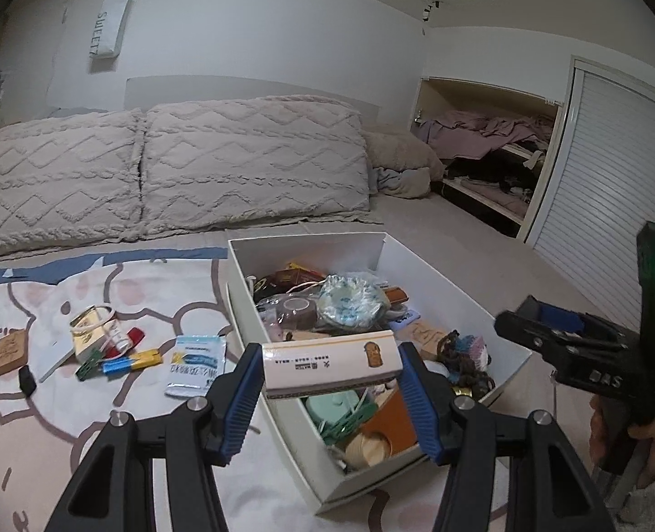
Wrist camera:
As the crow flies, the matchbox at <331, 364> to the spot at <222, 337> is 276 millimetres.
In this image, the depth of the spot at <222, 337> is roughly 333 millimetres.
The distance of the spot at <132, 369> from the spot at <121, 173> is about 524 millimetres.
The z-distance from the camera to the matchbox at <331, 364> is 100 millimetres.
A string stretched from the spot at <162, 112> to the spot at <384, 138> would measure 827 millimetres.
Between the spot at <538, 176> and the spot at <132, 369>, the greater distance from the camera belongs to the spot at <538, 176>.
